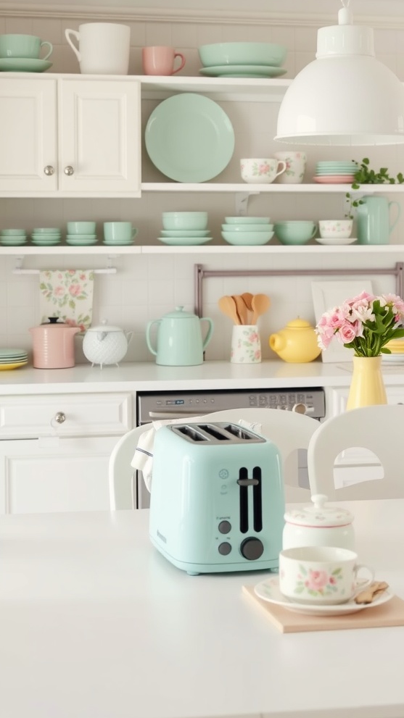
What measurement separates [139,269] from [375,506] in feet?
7.25

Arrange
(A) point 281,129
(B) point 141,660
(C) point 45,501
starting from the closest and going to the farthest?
(B) point 141,660 → (A) point 281,129 → (C) point 45,501

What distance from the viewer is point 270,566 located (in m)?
1.41

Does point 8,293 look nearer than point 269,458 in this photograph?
No

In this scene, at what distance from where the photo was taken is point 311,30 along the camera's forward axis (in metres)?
3.86

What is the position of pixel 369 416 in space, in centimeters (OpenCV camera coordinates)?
(38, 13, 214)

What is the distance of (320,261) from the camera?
3.98 metres

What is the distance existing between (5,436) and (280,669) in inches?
90.7

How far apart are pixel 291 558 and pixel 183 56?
2.86 m

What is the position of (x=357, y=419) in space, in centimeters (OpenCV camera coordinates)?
(35, 14, 213)

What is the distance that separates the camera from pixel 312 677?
3.33ft

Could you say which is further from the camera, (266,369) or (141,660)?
(266,369)

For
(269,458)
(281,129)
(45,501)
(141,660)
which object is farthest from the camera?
(45,501)

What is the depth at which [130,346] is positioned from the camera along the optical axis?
3.86 metres

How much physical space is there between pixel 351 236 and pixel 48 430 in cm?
156

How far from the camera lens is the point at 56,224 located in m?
3.79

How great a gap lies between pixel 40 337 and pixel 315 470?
1.81 meters

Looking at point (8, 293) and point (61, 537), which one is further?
point (8, 293)

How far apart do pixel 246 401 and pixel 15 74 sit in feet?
4.70

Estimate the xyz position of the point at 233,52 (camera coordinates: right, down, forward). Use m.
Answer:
(0.12, -1.15, 3.56)

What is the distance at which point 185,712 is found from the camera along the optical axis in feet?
3.07

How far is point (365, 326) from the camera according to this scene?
217cm

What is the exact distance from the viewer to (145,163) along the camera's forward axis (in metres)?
3.79
